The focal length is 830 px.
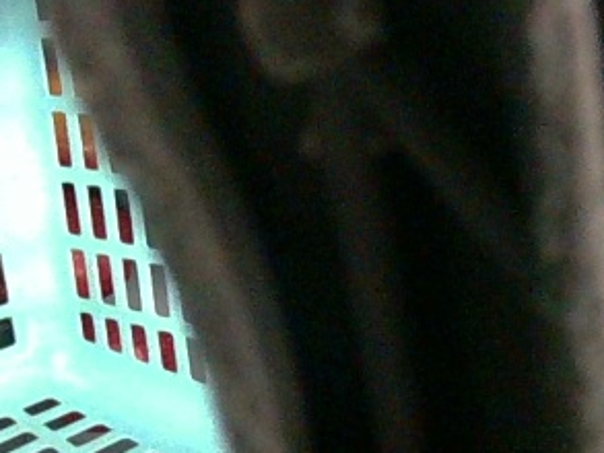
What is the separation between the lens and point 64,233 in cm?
34.0

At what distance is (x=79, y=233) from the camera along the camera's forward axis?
0.34 meters

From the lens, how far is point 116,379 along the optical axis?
33.3cm

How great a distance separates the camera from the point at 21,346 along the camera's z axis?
0.33 metres

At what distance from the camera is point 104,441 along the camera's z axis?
0.30 meters

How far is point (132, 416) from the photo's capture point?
32.0 centimetres

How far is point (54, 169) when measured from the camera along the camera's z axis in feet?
1.09
